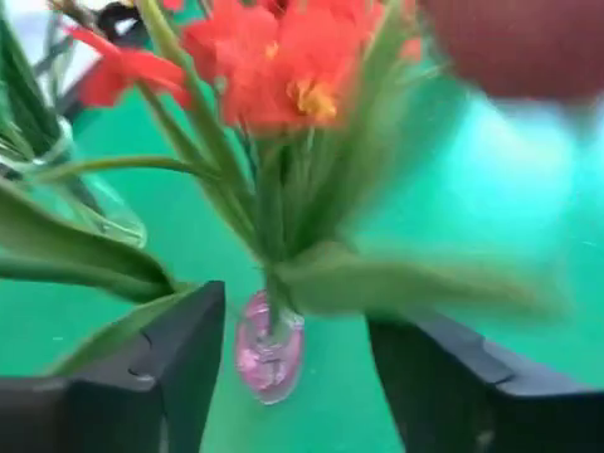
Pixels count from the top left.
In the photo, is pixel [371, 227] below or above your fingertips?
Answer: above
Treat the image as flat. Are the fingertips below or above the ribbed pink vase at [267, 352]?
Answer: above
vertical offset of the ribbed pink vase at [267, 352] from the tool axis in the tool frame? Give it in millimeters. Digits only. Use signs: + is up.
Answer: -127
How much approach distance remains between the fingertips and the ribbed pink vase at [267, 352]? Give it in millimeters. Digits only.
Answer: 148
